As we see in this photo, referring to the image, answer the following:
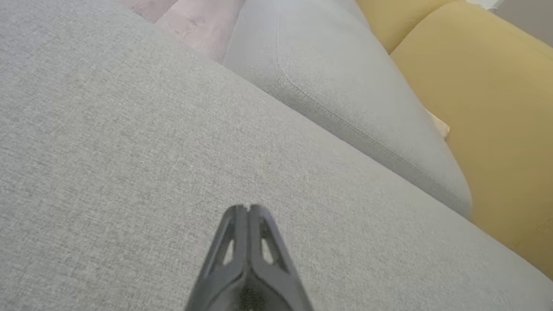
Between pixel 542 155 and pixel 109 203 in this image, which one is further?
pixel 542 155

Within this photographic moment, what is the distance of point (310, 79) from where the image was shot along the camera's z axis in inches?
26.74

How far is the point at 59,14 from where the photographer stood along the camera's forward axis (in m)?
0.29

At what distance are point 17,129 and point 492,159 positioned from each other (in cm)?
97.7

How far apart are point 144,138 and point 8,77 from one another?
0.09m

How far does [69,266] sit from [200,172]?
10.8cm

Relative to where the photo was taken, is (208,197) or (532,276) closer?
(208,197)

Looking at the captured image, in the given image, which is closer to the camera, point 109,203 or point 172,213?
point 109,203

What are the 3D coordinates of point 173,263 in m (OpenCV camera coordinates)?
(-0.053, 0.056, 0.184)

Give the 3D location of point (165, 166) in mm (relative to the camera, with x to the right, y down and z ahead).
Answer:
(-70, 7, 230)

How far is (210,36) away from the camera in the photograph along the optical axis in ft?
4.97

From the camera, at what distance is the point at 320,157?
375mm

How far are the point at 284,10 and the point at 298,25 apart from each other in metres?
0.10

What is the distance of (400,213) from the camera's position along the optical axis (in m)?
0.39

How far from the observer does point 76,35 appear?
281 millimetres

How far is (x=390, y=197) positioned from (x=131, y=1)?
1.24 meters

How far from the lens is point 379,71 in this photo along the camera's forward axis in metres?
1.01

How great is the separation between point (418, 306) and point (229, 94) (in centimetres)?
24.9

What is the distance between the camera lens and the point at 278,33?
0.80 m

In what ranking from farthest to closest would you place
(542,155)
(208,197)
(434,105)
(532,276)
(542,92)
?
(434,105)
(542,92)
(542,155)
(532,276)
(208,197)

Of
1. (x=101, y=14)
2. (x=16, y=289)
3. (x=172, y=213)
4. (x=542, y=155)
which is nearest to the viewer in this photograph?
(x=16, y=289)

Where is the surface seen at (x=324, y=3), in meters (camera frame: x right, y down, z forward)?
(0.150, -0.483, 1.233)

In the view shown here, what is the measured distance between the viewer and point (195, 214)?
0.22 metres
